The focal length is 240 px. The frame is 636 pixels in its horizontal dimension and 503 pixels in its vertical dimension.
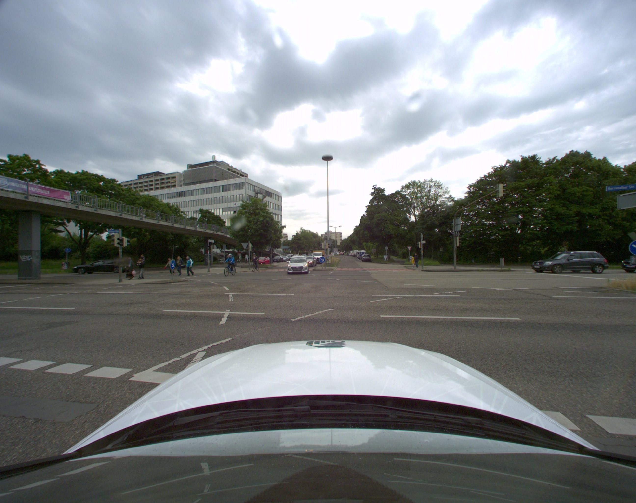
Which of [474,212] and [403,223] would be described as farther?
[403,223]

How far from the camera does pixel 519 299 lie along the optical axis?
7.09 metres

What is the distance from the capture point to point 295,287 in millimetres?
10227

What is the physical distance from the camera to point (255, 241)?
3013 centimetres

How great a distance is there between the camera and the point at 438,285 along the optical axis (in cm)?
1052

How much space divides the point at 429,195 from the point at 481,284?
127 ft

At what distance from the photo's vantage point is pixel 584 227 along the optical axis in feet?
90.2

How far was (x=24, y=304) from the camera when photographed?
7.56 metres

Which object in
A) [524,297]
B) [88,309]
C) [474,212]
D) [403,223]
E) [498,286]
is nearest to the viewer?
[88,309]

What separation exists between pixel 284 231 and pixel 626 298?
31295 millimetres

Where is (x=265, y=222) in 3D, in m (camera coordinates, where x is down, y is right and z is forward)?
(-3.35, -7.09, 29.67)

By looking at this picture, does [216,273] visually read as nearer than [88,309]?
No

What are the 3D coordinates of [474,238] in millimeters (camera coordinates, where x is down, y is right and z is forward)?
(-1515, 20209, 31545)

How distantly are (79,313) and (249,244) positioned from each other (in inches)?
843

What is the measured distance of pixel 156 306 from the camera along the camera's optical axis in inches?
262

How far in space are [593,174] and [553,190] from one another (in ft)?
15.5

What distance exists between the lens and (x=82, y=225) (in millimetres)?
30539

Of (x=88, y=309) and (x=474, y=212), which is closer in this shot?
(x=88, y=309)

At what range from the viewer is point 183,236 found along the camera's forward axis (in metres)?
38.9

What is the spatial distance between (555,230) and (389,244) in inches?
857

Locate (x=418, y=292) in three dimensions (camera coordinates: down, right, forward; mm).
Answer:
(1521, 3494, 8674)

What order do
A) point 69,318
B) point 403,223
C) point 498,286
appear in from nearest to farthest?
1. point 69,318
2. point 498,286
3. point 403,223

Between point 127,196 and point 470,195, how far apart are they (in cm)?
5074
